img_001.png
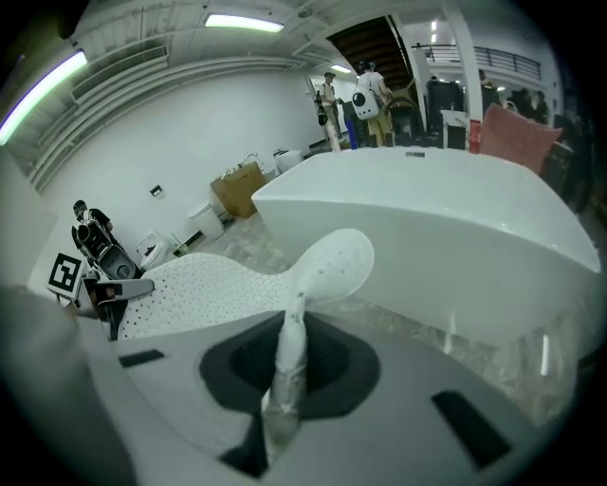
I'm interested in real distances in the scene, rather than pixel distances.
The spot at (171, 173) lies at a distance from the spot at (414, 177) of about 111 in.
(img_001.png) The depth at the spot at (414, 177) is 15 in.
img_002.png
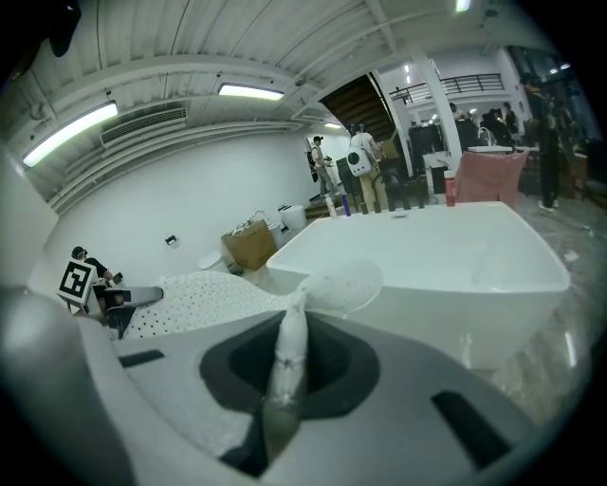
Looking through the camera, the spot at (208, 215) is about 93 in away.
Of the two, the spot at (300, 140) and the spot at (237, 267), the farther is the spot at (300, 140).
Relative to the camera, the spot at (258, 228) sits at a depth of 86 in.
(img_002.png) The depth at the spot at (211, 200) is 94 in.
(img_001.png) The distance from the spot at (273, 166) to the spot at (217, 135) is 52 in.
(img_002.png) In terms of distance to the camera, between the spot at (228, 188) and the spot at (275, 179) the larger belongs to the spot at (275, 179).
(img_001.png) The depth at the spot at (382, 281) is 20 in.
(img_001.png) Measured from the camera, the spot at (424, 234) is 11 in away.
